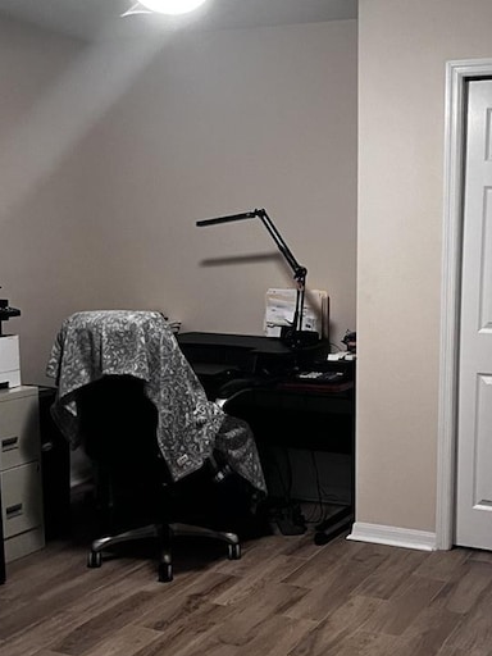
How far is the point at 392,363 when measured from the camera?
399 centimetres

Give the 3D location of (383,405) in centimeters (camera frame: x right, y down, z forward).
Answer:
(60, 34, 403)

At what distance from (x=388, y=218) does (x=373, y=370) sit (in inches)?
26.0

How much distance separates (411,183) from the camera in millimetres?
3875

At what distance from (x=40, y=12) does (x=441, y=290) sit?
2.24 meters

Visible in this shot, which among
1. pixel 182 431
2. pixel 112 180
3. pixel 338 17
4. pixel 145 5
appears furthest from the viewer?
pixel 112 180

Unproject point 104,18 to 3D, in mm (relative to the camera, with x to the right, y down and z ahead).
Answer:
(-656, -1440, 4500)

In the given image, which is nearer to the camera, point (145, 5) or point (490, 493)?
point (145, 5)

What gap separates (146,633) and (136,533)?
0.76 meters

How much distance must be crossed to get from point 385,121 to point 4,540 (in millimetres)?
2347

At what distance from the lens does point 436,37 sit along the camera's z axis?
12.4ft

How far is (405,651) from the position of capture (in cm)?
298

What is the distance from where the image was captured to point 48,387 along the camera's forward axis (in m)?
4.43

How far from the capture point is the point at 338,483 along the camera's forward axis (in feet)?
15.2

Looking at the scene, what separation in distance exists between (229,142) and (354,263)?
0.93m

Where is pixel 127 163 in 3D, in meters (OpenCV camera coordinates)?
(-0.64, -0.89, 5.17)

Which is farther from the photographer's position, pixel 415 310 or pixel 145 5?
pixel 415 310

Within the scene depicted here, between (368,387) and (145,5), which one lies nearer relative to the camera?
(145,5)

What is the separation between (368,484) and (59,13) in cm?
258

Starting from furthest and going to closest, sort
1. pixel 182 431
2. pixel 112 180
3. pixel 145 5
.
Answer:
pixel 112 180
pixel 182 431
pixel 145 5

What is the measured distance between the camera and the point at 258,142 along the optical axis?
188 inches

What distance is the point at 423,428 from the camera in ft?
12.9

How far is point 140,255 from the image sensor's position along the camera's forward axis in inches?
204
